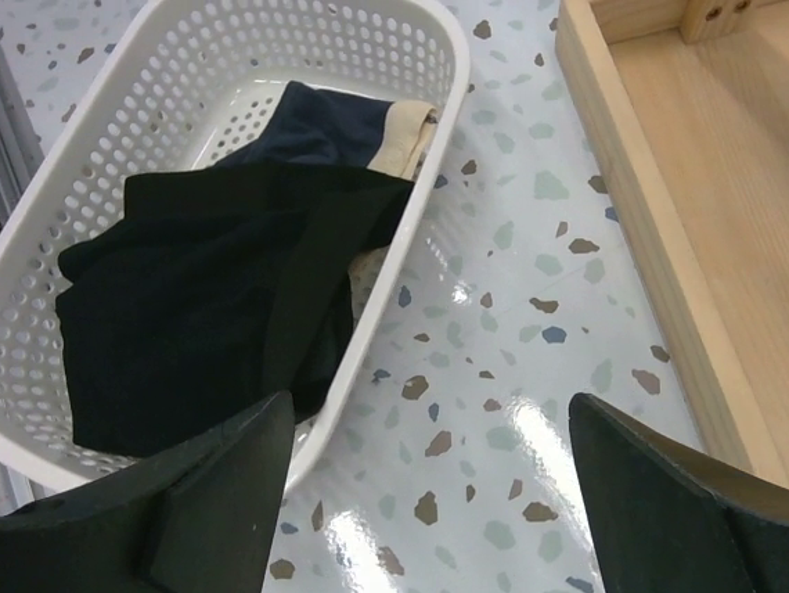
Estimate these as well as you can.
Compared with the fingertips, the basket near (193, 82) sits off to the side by 184 millimeters left.
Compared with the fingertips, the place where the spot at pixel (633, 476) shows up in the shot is lower.
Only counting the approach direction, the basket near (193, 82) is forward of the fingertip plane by 330 millimeters.
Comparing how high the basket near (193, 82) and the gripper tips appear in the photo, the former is higher.
